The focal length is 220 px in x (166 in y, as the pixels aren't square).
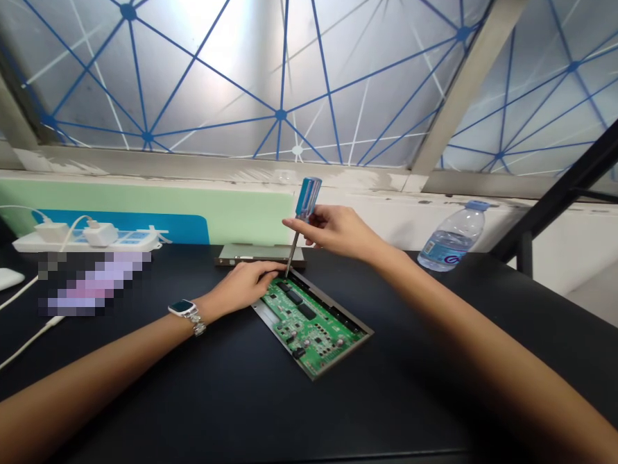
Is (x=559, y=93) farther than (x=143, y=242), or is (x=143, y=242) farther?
(x=559, y=93)

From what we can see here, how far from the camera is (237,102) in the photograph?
1.264ft

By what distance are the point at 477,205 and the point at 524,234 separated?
0.874 ft

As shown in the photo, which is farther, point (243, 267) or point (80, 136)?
point (80, 136)

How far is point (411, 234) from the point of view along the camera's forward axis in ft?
1.935

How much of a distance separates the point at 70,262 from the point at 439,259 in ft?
2.386

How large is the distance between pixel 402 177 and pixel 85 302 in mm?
644

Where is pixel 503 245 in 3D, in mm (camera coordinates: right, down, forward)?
(486, 44, 619)

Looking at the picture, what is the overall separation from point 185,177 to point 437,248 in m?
0.573

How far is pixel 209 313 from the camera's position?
0.860 feet

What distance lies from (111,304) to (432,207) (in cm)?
67.4

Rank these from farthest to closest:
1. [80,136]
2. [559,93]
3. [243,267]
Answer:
[559,93] → [80,136] → [243,267]

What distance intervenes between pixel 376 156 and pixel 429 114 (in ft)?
0.444

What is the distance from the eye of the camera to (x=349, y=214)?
0.276m

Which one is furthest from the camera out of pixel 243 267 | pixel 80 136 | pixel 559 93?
pixel 559 93

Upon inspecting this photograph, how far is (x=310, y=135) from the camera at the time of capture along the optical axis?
0.450 meters

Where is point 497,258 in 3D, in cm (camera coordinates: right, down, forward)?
(47.3, 8.6, 62.3)

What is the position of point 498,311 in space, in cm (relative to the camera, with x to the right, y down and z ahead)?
(43.4, 24.3, 57.4)

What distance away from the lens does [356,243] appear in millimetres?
261

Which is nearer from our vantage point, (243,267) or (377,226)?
(243,267)

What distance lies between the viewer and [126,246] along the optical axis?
389 millimetres

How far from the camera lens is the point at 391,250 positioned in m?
0.260

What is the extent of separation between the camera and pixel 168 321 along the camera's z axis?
0.231 metres
